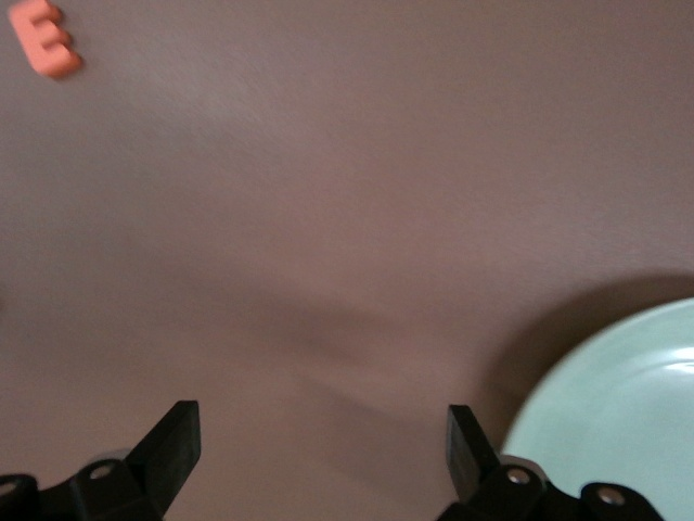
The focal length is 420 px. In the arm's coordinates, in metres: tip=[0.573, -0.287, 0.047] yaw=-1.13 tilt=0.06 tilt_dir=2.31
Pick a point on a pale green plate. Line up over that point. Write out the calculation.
Pale green plate: at (608, 417)
Spot straight below the gripper: (336, 374)
Error right in the image ≈ 0.135 m
Error up in the image ≈ -0.019 m
Image right, in the arm's axes = (cos(yaw), sin(yaw)) = (cos(-1.13), sin(-1.13)) = (0.427, -0.904)
Image up, in the arm's axes = (-sin(yaw), cos(yaw)) = (0.904, 0.427)
Move = error right × image right + error up × image up = 0.135 × (0.427, -0.904) + (-0.019) × (0.904, 0.427) = (0.040, -0.130) m
Goal = tip + move = (0.573, -0.287) + (0.040, -0.130) = (0.613, -0.417) m
Distance to move = √(0.040² + (-0.130)²) = 0.136 m
Lined up before moving (within 0.02 m)? 0.136 ≥ 0.02, so no
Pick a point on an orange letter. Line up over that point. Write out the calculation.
Orange letter: at (35, 18)
Spot straight below the gripper: (336, 374)
Error right in the image ≈ -0.139 m
Error up in the image ≈ 0.176 m
Image right, in the arm's axes = (cos(yaw), sin(yaw)) = (cos(-1.13), sin(-1.13)) = (0.427, -0.904)
Image up, in the arm's axes = (-sin(yaw), cos(yaw)) = (0.904, 0.427)
Move = error right × image right + error up × image up = -0.139 × (0.427, -0.904) + 0.176 × (0.904, 0.427) = (0.100, 0.201) m
Goal = tip + move = (0.573, -0.287) + (0.100, 0.201) = (0.673, -0.086) m
Distance to move = √(0.100² + 0.201²) = 0.225 m
Lined up before moving (within 0.02 m)? 0.225 ≥ 0.02, so no
